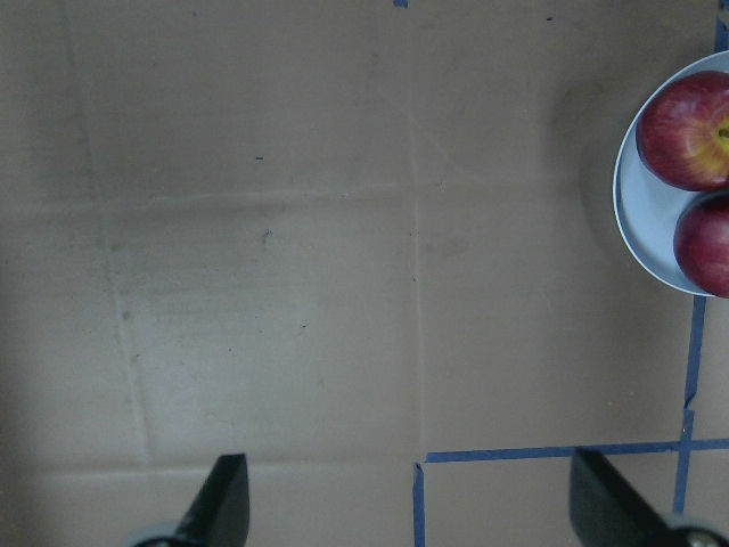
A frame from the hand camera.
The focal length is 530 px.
The z-distance from the camera to the point at x=171, y=83 is 15.7 inches.
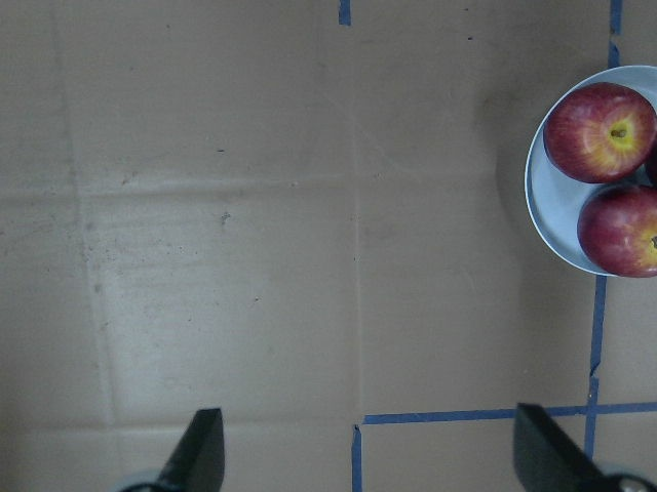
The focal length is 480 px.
The z-distance from the camera to the point at x=575, y=235 is 17.1 inches.
